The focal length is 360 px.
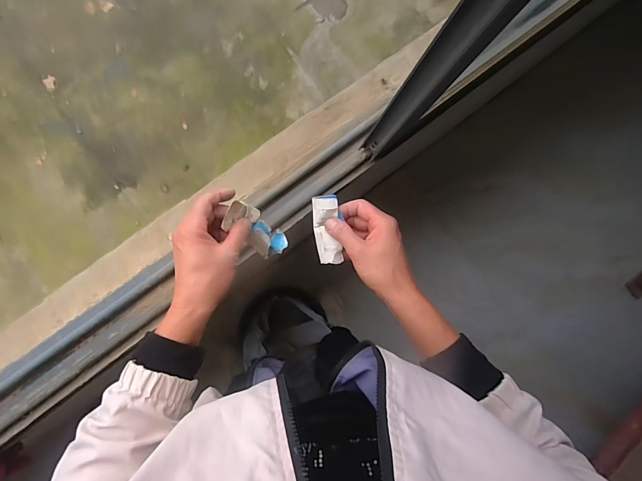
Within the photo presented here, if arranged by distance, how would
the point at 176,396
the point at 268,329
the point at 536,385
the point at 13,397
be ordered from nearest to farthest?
the point at 176,396, the point at 13,397, the point at 268,329, the point at 536,385

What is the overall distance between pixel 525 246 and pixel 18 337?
76.97 inches

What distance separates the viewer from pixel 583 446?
1.714 meters

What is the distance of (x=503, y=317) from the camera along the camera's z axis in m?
1.920

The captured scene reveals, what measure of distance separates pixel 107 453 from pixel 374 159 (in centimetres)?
49.4

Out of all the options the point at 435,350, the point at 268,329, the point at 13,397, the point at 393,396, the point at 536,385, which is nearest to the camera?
the point at 393,396

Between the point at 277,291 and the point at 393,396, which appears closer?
the point at 393,396

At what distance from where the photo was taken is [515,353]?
1846 millimetres

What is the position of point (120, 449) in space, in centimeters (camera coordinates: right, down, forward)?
(-17.3, 18.0, 31.0)

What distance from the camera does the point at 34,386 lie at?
1.601 ft

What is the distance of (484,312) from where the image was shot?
71.70 inches

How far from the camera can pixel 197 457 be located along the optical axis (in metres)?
0.256

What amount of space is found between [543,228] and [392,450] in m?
1.818

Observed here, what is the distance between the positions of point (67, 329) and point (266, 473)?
0.421 meters

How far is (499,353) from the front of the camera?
1.829 metres

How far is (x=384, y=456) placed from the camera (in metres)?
0.248

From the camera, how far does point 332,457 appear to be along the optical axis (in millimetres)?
264

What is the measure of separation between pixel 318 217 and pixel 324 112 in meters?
0.252

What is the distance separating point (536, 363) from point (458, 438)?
192.4cm

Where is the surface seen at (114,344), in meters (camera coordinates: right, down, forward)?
(-0.289, 0.146, 0.503)

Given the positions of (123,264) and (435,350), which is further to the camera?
(123,264)

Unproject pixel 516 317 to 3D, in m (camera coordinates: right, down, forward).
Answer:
(1.030, 0.407, 1.929)
